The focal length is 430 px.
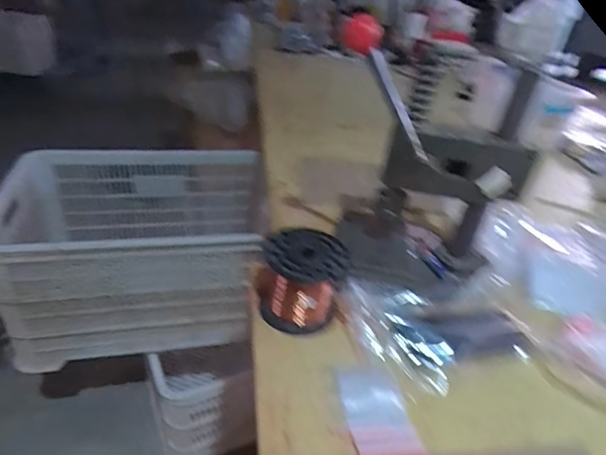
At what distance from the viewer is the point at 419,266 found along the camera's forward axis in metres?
0.575

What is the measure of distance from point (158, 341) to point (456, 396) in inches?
26.26

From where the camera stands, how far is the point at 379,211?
59.1cm

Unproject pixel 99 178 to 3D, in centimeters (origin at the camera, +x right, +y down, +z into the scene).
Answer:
(-50.3, -12.2, 105.0)

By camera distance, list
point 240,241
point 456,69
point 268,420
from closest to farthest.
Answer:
point 268,420, point 240,241, point 456,69

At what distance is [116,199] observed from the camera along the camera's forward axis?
3.649 ft

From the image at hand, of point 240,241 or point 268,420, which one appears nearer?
point 268,420

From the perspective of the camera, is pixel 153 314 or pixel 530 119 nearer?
pixel 153 314

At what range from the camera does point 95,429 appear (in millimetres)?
1131

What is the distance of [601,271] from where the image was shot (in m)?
0.662

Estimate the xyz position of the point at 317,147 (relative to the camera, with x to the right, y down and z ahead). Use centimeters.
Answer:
(3.4, -19.4, 104.0)

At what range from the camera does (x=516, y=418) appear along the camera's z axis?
17.09 inches

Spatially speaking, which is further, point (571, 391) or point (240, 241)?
point (240, 241)

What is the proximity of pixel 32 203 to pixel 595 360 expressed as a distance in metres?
1.174

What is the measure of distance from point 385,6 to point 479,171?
6.932ft

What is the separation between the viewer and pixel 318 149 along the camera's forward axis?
3.400 ft

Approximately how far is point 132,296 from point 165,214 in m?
0.409

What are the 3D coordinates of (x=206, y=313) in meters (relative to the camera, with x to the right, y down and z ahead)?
(-0.208, 0.184, 0.913)

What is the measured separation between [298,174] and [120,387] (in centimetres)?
81.2

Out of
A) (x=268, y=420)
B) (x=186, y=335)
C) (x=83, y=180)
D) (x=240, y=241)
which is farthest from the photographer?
(x=83, y=180)

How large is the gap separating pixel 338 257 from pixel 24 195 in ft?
3.031

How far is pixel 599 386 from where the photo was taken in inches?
17.96

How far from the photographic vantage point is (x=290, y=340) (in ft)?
1.616
